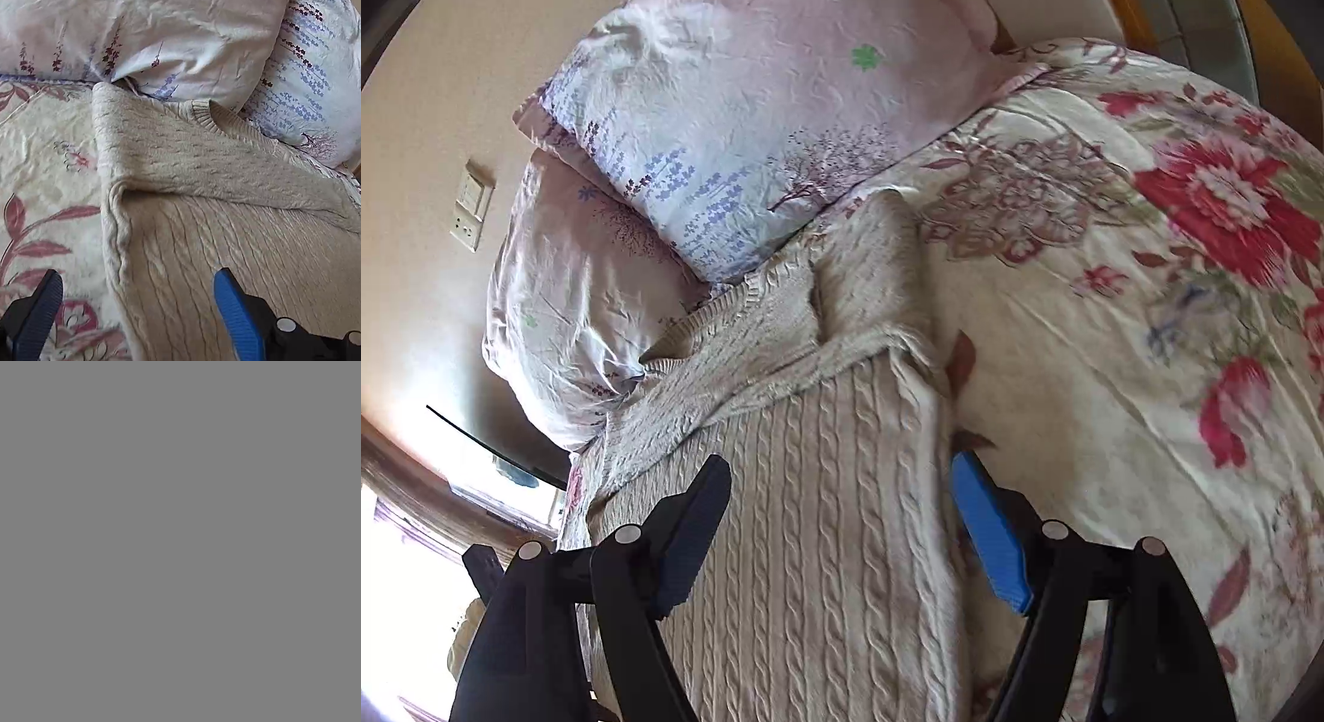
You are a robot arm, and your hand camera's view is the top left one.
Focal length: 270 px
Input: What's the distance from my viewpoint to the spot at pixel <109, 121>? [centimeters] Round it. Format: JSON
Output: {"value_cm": 24}
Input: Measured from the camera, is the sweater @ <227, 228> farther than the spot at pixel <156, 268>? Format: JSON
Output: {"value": true}
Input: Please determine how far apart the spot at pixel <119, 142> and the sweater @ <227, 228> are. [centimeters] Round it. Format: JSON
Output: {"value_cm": 12}
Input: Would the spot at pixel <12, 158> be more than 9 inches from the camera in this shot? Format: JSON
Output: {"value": false}
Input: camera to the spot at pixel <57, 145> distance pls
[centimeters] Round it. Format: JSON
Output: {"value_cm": 21}
